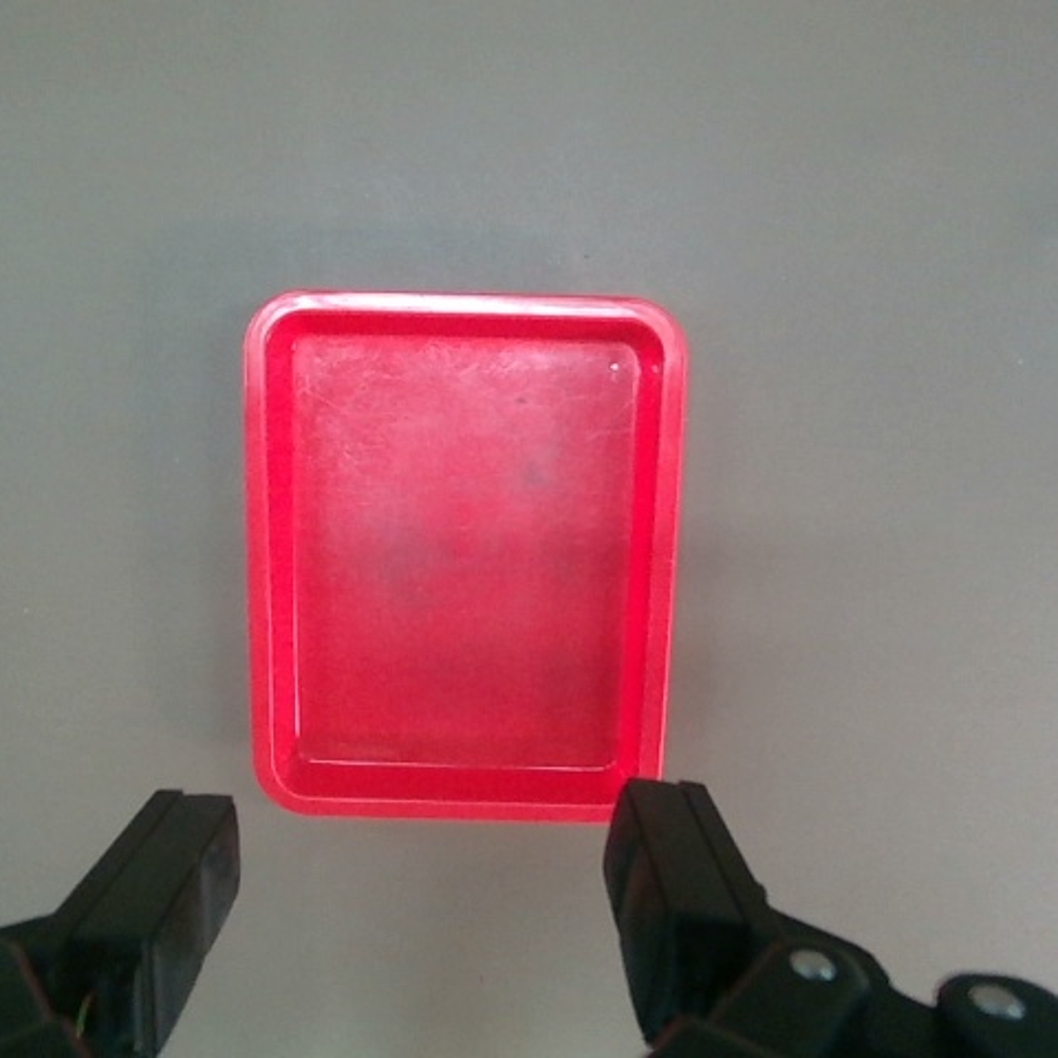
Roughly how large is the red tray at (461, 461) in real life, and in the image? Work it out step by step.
True size ≈ 32.9 cm
Opposite edges: (454, 816), (465, 296)
Size in pixels = √((465 - 454)² + (816 - 296)²) = 520 px
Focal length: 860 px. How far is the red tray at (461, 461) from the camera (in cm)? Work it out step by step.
Depth = focal length · true size / size in pixels = 860 · 32.9 / 520 = 54.4 cm
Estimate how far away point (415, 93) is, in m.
0.51
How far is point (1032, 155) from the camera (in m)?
0.51
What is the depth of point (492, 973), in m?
0.61
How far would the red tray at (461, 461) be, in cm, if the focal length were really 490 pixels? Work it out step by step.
Depth = focal length · true size / size in pixels = 490 · 32.9 / 520 = 31.0 cm
